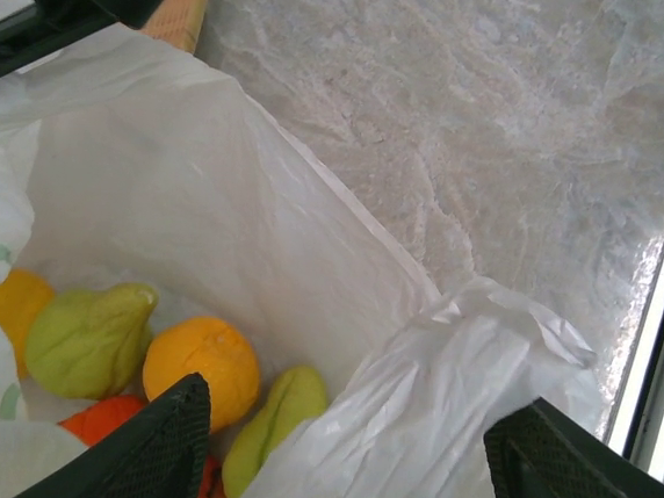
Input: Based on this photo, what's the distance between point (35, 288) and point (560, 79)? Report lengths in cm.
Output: About 38.7 cm apart.
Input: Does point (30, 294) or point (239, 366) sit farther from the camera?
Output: Point (30, 294) lies farther out.
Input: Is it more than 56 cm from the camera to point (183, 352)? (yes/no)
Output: no
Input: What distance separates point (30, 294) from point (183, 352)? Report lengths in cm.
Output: That's roughly 13.3 cm.
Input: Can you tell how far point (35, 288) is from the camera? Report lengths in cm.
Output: Roughly 31.1 cm from the viewpoint.
